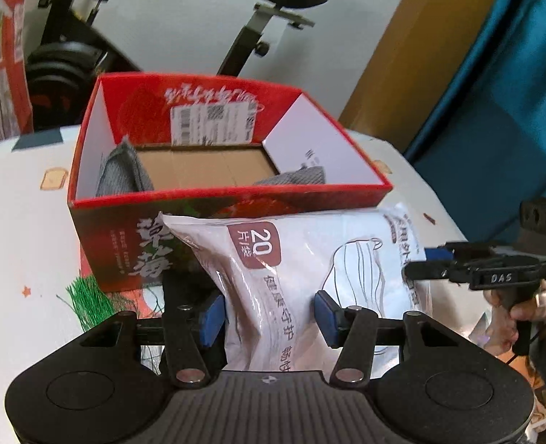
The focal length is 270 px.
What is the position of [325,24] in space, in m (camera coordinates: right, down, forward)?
(0.176, -0.655, 0.701)

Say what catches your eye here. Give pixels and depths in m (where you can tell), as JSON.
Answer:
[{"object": "open red cardboard box", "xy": [224, 202], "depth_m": 0.171}, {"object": "white patterned cloth", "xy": [25, 220]}, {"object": "exercise bike", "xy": [257, 28], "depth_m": 0.635}, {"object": "blue curtain", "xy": [499, 108]}]

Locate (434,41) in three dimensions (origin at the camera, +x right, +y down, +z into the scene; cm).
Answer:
(42.4, -48.0, 49.2)

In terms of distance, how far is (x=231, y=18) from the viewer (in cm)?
80.5

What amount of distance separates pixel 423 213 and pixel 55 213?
59.1 centimetres

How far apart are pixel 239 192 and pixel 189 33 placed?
96.1cm

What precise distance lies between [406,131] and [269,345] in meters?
0.833

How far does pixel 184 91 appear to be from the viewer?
299 millimetres

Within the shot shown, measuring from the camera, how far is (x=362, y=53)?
600 mm

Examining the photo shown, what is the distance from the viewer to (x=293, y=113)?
0.369 metres

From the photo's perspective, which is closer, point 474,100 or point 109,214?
point 109,214

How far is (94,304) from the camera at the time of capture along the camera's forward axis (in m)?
0.184

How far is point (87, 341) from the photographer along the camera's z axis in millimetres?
66

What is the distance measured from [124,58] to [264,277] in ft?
2.520

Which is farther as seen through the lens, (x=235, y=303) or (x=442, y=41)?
(x=442, y=41)

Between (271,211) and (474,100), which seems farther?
(474,100)

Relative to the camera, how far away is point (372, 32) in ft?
1.801

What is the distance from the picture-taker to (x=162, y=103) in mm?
298
